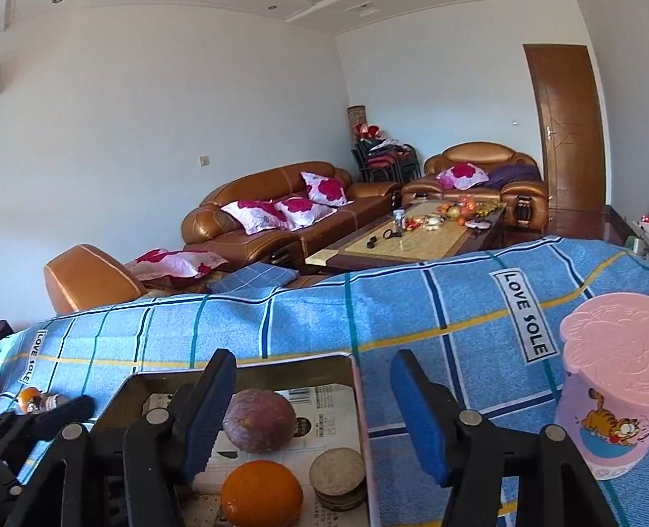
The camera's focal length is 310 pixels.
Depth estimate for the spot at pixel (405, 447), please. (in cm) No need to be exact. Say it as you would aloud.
eighteen centimetres

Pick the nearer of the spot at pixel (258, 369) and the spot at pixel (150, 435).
the spot at pixel (150, 435)

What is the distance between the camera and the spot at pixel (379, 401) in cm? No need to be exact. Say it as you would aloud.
twenty-two centimetres

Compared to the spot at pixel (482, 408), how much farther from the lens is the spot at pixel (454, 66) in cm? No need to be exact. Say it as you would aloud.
three hundred two centimetres

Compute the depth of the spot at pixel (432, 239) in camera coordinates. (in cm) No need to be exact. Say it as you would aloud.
one hundred fifty-three centimetres

